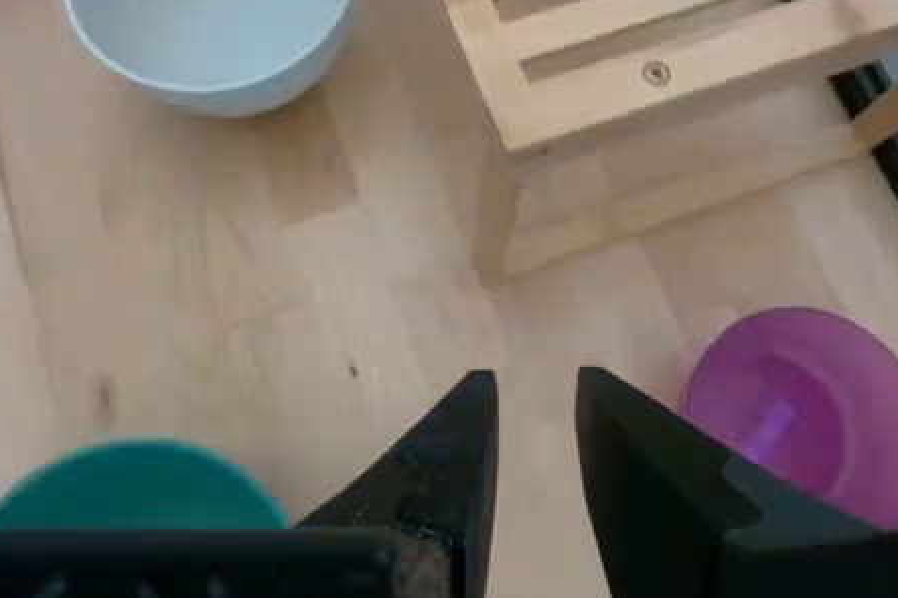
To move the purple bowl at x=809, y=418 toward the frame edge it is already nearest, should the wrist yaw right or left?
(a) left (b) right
(a)
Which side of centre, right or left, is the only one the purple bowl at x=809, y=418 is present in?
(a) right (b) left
(a)
